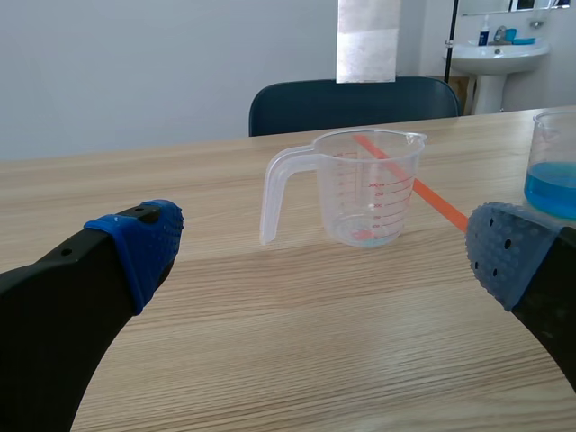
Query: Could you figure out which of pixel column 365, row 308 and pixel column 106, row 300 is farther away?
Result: pixel column 365, row 308
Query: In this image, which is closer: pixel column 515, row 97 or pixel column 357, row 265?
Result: pixel column 357, row 265
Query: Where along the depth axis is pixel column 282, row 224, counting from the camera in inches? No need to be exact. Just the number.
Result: 14
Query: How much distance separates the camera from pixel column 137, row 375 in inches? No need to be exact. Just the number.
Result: 8
